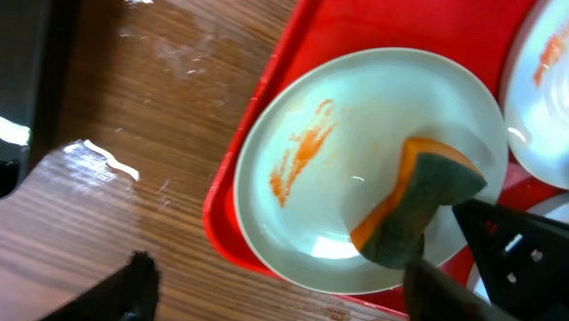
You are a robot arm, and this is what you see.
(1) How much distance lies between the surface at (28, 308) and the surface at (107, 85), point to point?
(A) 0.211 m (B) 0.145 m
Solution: A
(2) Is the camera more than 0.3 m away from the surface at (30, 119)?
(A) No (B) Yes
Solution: A
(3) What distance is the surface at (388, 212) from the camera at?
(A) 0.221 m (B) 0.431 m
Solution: A
